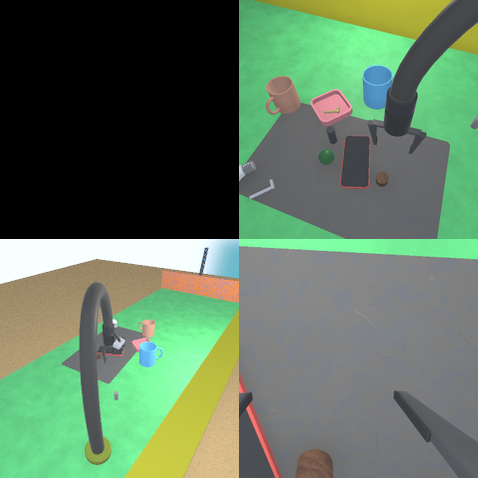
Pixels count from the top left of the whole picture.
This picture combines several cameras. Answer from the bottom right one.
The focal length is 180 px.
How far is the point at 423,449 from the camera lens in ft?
0.565

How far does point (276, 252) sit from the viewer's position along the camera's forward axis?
0.339ft

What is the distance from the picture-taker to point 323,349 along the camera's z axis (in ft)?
0.422

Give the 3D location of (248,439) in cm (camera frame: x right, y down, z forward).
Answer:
(-8.4, 6.1, 13.1)

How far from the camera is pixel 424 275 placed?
0.126 meters

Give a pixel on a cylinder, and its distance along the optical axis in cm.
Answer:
[314, 476], 13.6 cm

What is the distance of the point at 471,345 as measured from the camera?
0.148 metres

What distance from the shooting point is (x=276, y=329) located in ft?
0.387

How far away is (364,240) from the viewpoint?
0.112 metres

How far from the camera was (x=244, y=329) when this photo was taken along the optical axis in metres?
0.114
